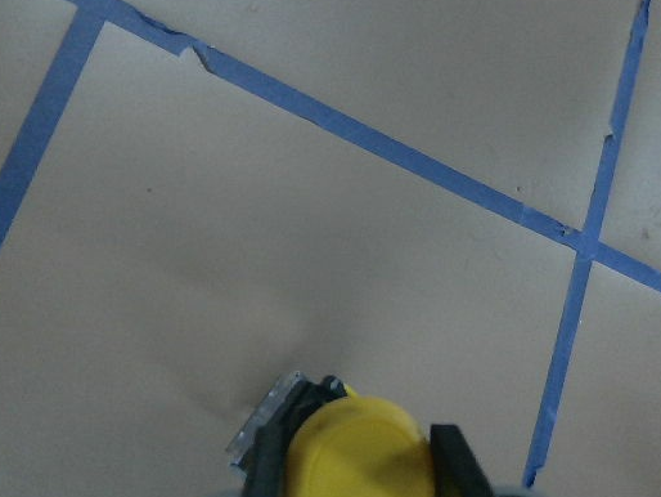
Prompt: Taking the surface at 90,313 as the reference, how far behind it is the surface at 416,341 in depth? Use centimetres.
Response: 4 cm

Prompt: distance from the surface at 416,341 to the surface at 147,352? Use centimetres.
Response: 11 cm

Prompt: Does the surface at 147,352 lie beyond 13 cm of the camera?
Response: yep

Prompt: In the actual world, the surface at 497,397 is how far from the surface at 288,384? Use centimetres.
Response: 10 cm

Prompt: Would you say the surface at 497,397 lies more than 20 cm from where the camera is?
Response: yep

Prompt: How far do you reckon the surface at 543,468 is from the surface at 278,160? Use centimetres.
Response: 18 cm

Prompt: Between the surface at 543,468 and the surface at 288,384, which is at greater depth?
Response: the surface at 543,468

